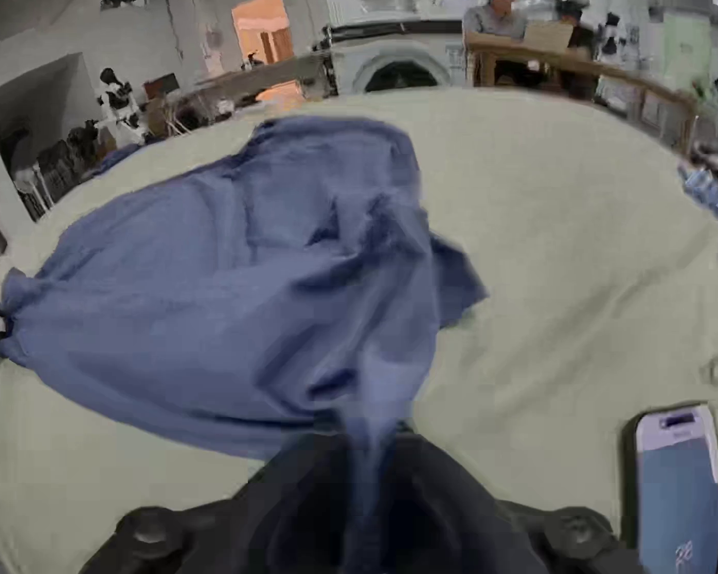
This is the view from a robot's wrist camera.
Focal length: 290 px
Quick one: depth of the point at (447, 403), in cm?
It's 12.0 centimeters away.
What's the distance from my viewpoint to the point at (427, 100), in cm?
58.6 centimeters, roughly.
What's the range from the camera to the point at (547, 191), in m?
It's roughly 0.234 meters from the lens.
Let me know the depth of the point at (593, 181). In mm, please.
The depth is 248 millimeters.
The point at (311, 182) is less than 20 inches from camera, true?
yes
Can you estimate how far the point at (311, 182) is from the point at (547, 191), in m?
That's roughly 0.224 meters.
